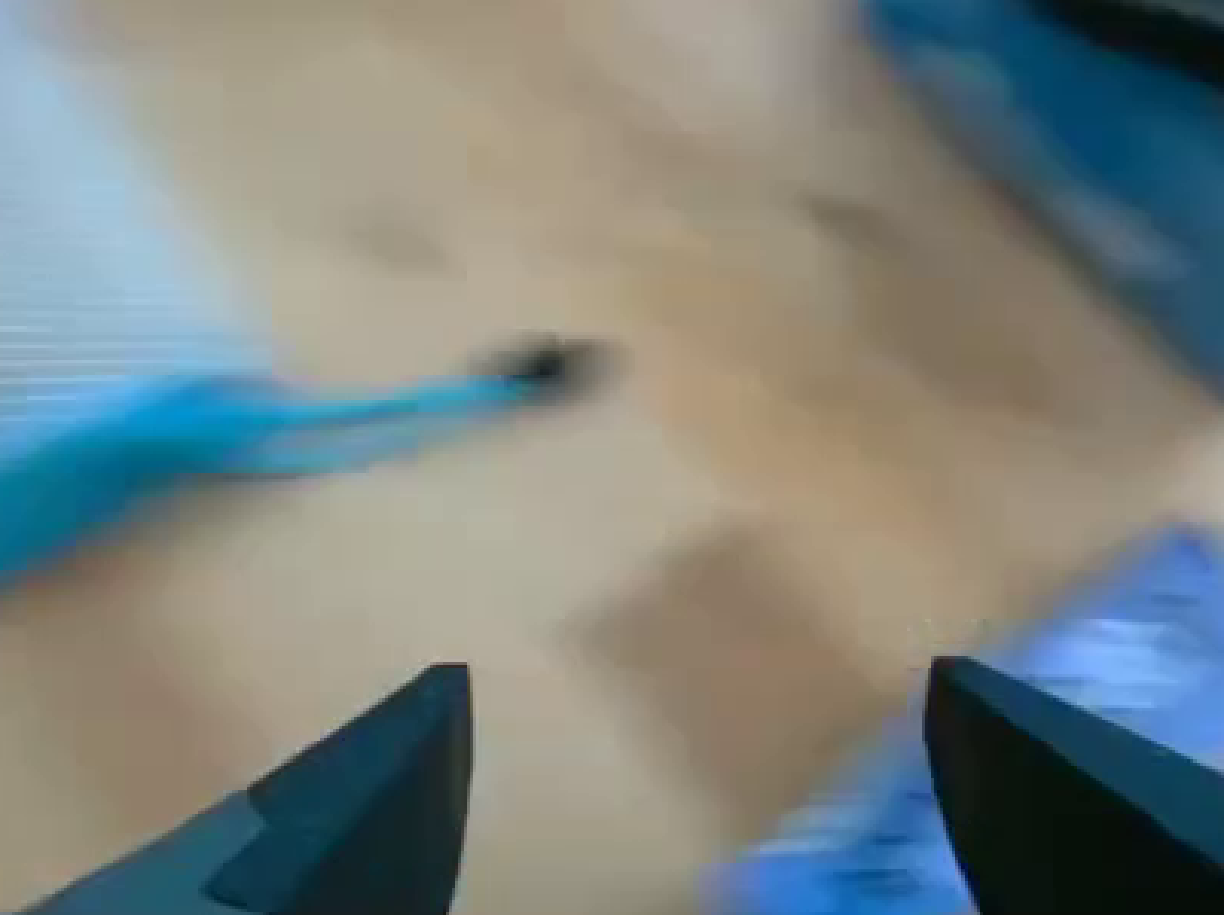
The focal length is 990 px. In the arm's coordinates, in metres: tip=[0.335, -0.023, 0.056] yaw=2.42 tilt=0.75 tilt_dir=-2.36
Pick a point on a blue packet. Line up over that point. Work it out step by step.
Blue packet: at (847, 892)
Where the gripper would land: (646, 796)
Gap right in the picture ≈ 0.034 m
Gap up in the picture ≈ -0.016 m
Picture right, in the arm's axes = (cos(yaw), sin(yaw)) = (cos(2.42), sin(2.42)) = (-0.751, 0.661)
Picture up, in the arm's axes = (-sin(yaw), cos(yaw)) = (-0.661, -0.751)
Move = gap right * picture right + gap up * picture up = 0.034 * (-0.751, 0.661) + (-0.016) * (-0.661, -0.751) = (-0.015, 0.034) m
New position = tip + move = (0.335, -0.023) + (-0.015, 0.034) = (0.320, 0.011) m
Length of the move = sqrt((-0.015)^2 + 0.034^2) = 0.037 m
Already lined up (within 0.02 m)? 0.037 >= 0.02, so no
